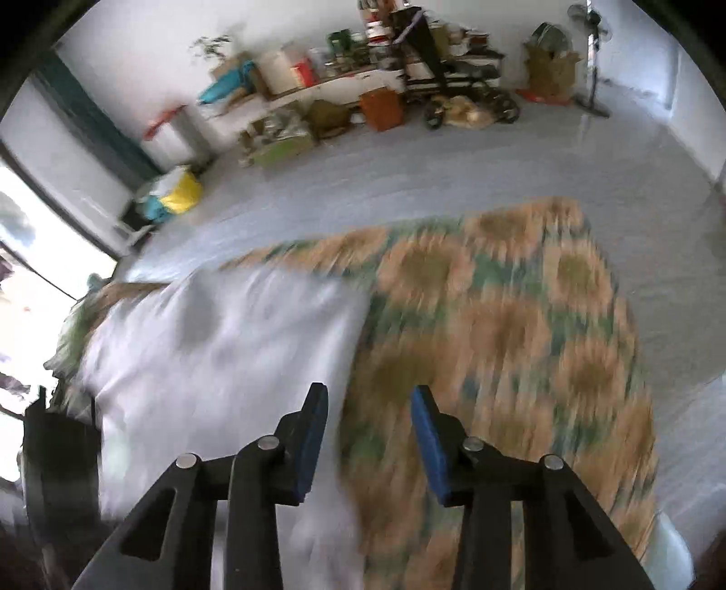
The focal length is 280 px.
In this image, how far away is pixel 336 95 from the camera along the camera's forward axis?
5.038ft

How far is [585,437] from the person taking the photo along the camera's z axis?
15.5 cm

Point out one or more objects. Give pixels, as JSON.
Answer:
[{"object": "tablecloth", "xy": [522, 345]}, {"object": "standing fan", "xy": [594, 20]}, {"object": "garment", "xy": [218, 363]}]

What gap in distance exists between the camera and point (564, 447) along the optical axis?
15.9 centimetres

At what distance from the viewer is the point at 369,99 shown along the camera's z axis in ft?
4.251

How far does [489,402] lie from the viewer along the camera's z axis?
0.198 m

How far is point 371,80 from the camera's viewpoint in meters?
1.421

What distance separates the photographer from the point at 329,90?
1.497 m

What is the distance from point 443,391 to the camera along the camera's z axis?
0.699 ft
